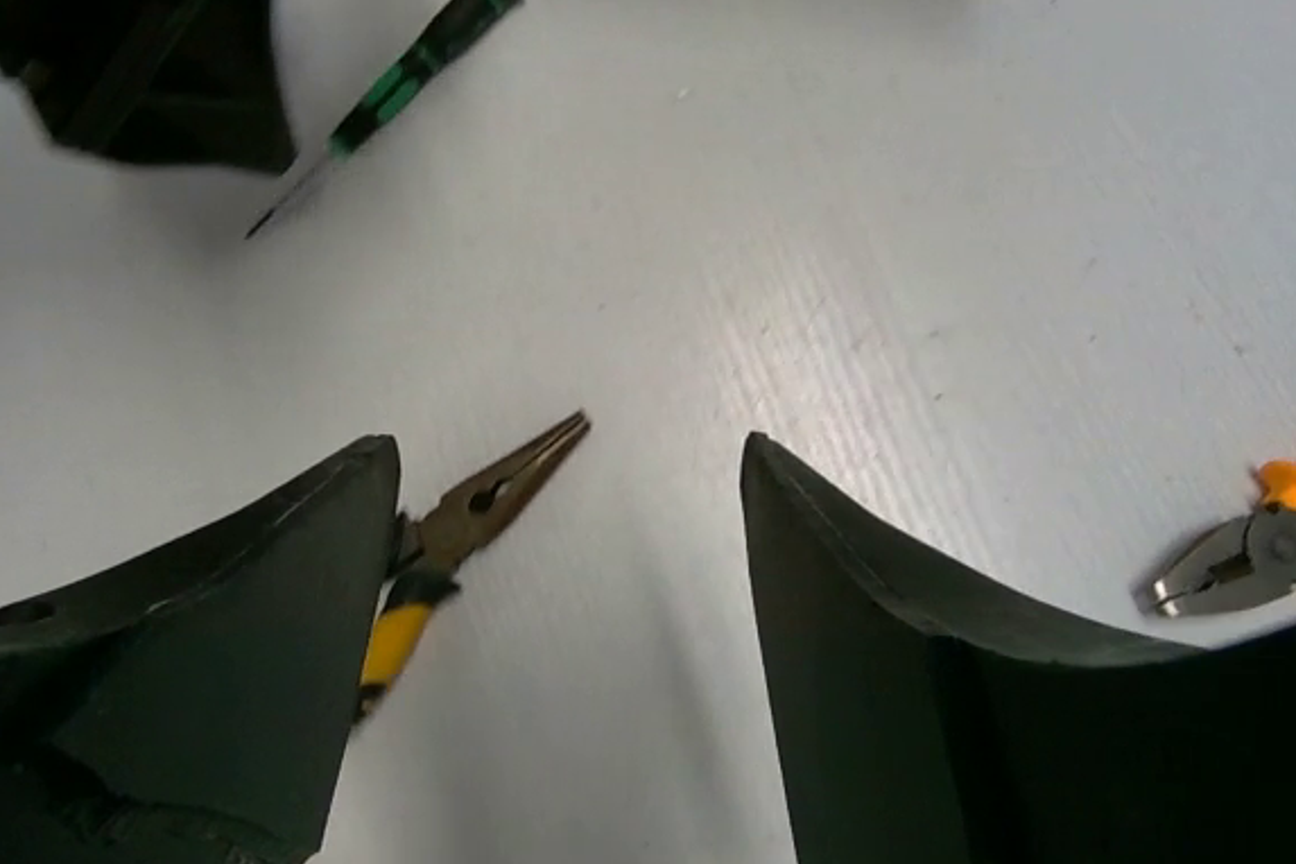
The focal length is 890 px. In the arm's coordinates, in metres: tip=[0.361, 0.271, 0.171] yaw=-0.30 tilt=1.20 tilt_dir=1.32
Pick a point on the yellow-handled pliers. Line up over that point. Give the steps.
Yellow-handled pliers: pixel (471, 512)
Spot straight below the gripper: (635, 549)
Gap right in the image ≈ -0.055 m
Gap up in the image ≈ 0.011 m
Image right, in the arm's axes = (cos(yaw), sin(yaw)) = (cos(-0.30), sin(-0.30)) = (0.955, -0.296)
Image up, in the arm's axes = (-sin(yaw), cos(yaw)) = (0.296, 0.955)
Move = gap right × image right + gap up × image up = -0.055 × (0.955, -0.296) + 0.011 × (0.296, 0.955) = (-0.049, 0.027) m
Target = tip + move = (0.361, 0.271) + (-0.049, 0.027) = (0.312, 0.298) m
Distance to move = √((-0.049)² + 0.027²) = 0.056 m
Lined up to begin with (within 0.02 m)? 0.056 ≥ 0.02, so no
